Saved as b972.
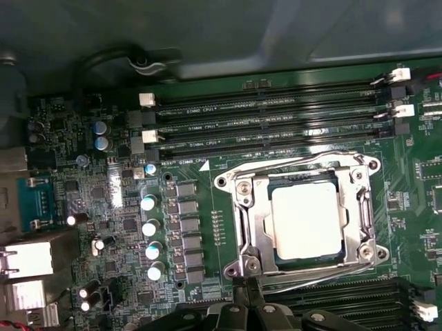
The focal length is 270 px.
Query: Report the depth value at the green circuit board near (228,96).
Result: 164 millimeters.
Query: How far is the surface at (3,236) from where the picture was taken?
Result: 139 millimeters.
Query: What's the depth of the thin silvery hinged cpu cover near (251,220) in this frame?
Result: 161 millimeters.
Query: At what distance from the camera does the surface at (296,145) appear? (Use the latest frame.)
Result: 165 millimeters.
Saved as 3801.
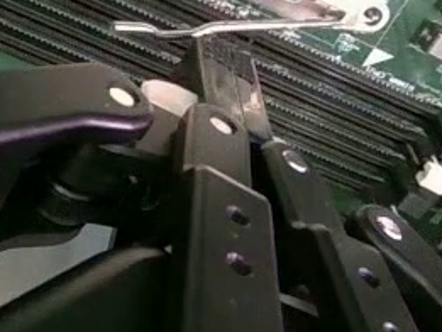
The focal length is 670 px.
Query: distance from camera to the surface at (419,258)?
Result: 119 millimeters.
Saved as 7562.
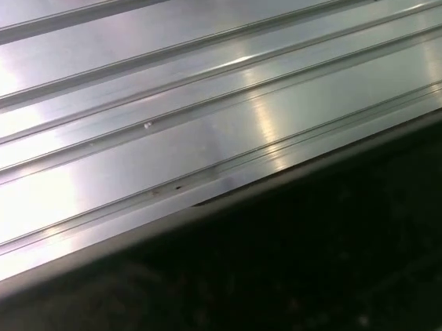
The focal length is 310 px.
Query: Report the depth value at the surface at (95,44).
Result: 190 millimeters.
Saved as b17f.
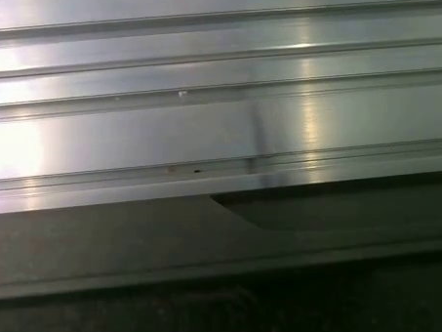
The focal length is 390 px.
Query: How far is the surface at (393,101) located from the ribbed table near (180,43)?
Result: 131 millimeters.
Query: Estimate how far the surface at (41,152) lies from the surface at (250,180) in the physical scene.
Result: 121 millimeters.
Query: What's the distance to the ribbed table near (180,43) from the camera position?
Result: 215 millimeters.
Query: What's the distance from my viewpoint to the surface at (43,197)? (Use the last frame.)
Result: 213 millimeters.
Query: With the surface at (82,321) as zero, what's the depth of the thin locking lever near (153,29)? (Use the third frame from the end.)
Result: 110 millimeters.
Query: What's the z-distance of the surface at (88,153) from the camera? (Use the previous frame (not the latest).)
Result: 183 millimeters.
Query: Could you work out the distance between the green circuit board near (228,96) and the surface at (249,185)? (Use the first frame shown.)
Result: 55 millimeters.
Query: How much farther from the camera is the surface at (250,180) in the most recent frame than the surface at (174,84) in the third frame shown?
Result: 34 millimeters.
